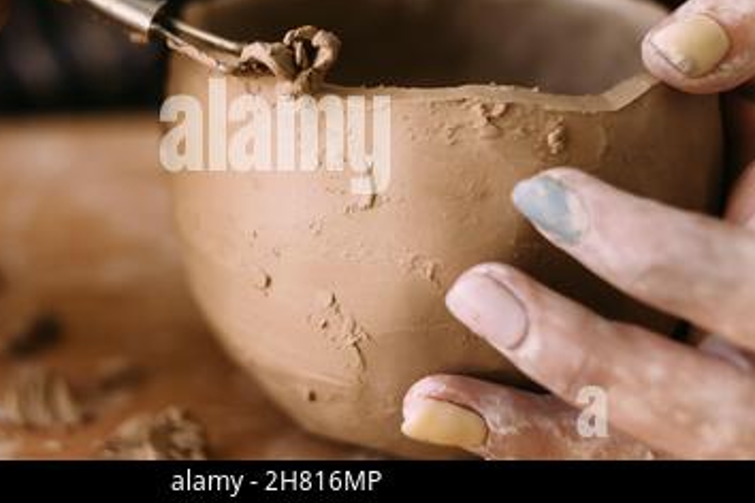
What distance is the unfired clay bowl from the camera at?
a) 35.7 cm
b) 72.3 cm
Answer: a
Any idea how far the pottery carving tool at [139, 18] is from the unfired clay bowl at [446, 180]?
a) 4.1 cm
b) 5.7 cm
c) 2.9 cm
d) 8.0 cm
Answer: d
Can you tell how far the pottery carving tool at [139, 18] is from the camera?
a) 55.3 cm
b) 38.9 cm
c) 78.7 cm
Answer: b
